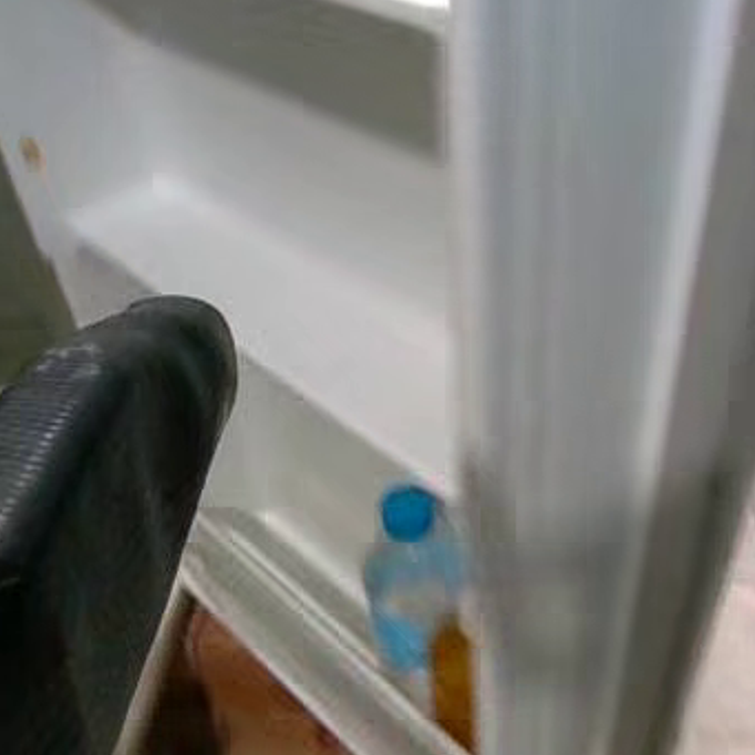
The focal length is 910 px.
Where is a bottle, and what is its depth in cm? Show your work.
Location: (412, 572)
Edge pixels: (364, 583), (454, 606)
Size in the image = sqrt((454 - 364)^2 + (606 - 583)^2) = 93 px
Real size ≈ 5.5 cm
Depth = focal length * real size / size in the image = 910 * 5.5 / 93 = 53.8 cm
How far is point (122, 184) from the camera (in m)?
0.54
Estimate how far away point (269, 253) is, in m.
0.50
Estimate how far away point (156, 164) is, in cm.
54.8
